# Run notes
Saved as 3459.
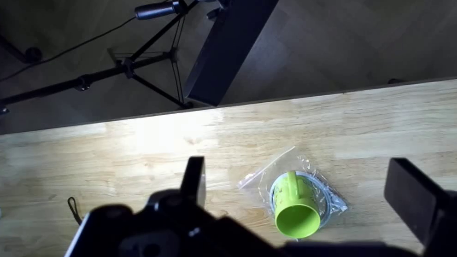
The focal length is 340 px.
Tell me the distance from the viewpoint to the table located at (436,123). 0.6 m.
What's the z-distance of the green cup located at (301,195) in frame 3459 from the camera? 0.6 m.
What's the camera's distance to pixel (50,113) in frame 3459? 1.7 m.
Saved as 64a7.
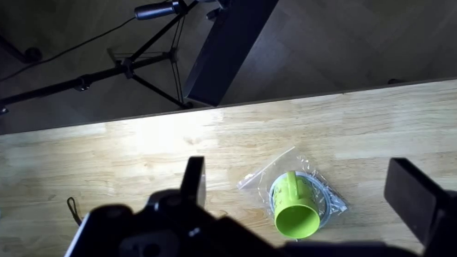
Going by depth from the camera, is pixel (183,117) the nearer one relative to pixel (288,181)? No.
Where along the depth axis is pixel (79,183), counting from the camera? 0.8 m.
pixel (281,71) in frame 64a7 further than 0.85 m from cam Yes.
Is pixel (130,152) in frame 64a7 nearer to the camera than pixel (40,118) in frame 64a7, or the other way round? Pixel (130,152) in frame 64a7.
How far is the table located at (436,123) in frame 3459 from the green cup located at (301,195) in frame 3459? 0.3 m.
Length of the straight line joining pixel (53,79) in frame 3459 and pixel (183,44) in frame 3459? 0.7 m.
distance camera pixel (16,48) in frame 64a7 1.6 m.
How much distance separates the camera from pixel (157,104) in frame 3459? 1.5 m.
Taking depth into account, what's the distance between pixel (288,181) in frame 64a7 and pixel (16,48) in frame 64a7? 1.5 m.
